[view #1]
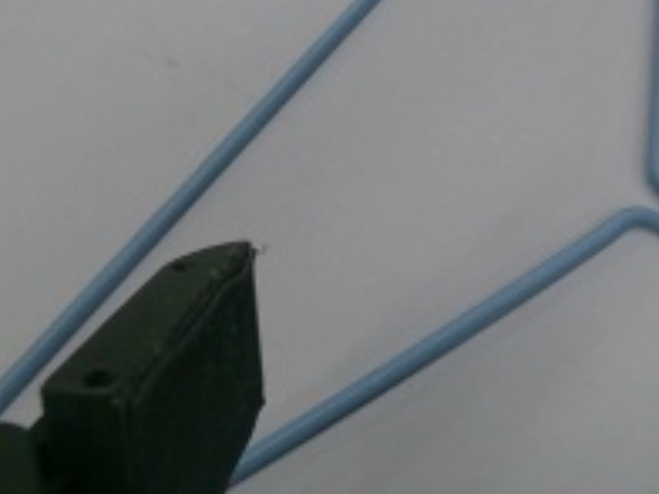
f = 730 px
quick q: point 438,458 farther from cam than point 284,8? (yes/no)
no
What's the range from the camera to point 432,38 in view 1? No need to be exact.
21 cm
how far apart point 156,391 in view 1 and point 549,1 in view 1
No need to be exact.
18 cm
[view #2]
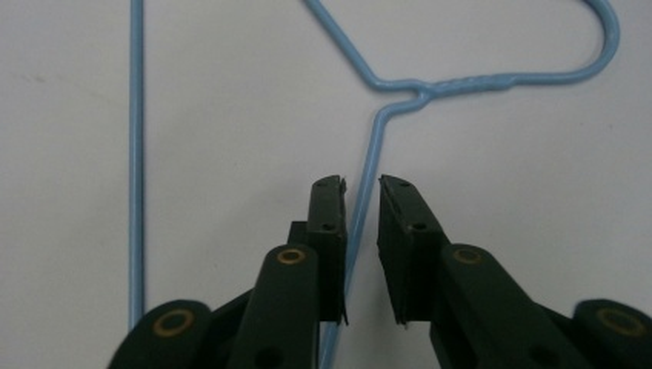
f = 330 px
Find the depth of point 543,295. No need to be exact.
11 cm
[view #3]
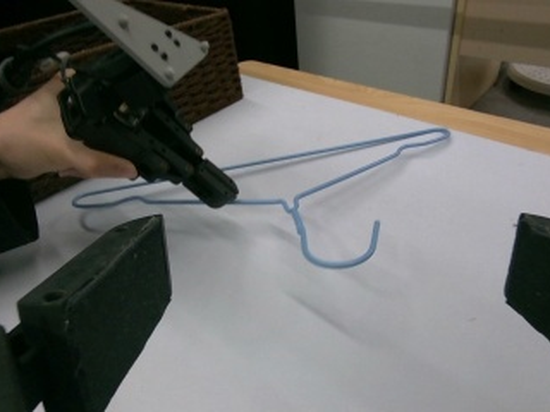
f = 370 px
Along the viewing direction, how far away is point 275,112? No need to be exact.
50 cm
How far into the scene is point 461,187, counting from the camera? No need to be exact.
33 cm
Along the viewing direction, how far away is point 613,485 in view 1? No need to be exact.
15 cm
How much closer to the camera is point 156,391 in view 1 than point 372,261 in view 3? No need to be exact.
21 cm
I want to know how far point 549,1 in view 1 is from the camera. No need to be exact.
21 cm
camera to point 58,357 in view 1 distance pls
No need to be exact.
18 cm
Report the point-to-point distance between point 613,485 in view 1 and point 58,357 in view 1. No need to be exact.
13 cm
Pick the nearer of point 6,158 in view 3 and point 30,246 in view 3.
point 6,158 in view 3
